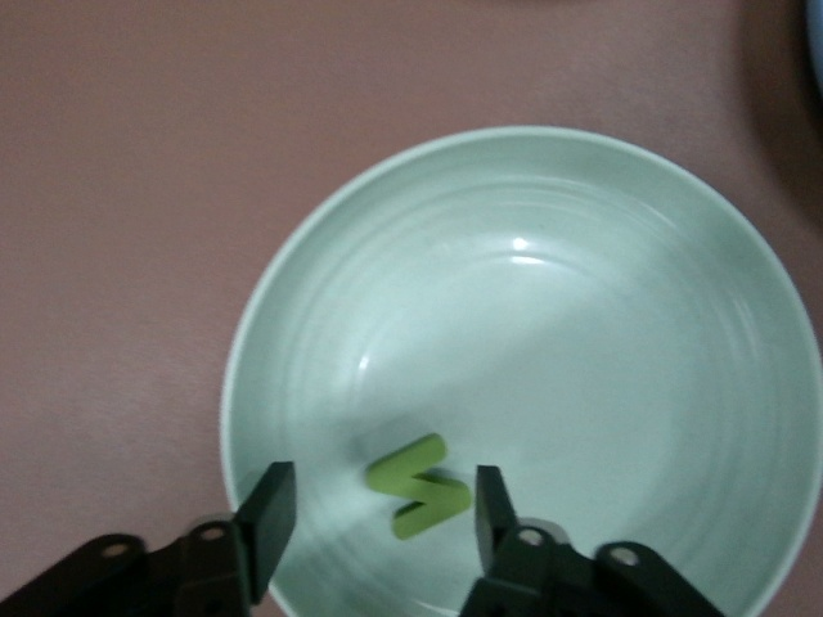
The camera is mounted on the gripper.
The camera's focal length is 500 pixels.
[INFO] left/right shift for the green letter near 418,486 (cm): 1.1 right
[INFO] the green letter near 418,486 camera depth (cm): 17.9
